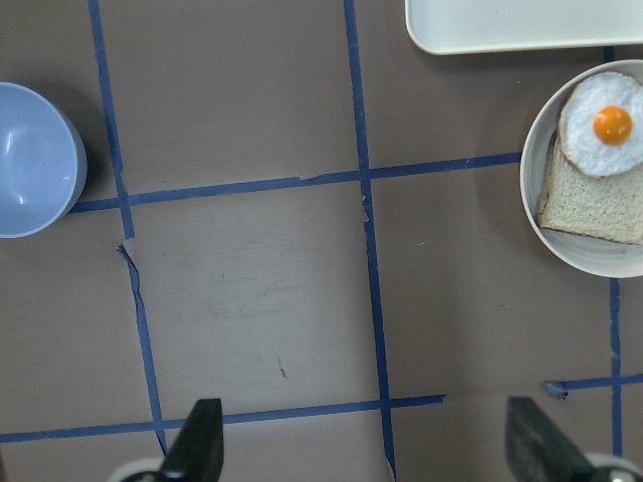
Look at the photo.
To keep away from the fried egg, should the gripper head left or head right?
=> Left
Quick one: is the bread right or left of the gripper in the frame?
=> Right
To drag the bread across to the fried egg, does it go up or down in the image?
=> Up
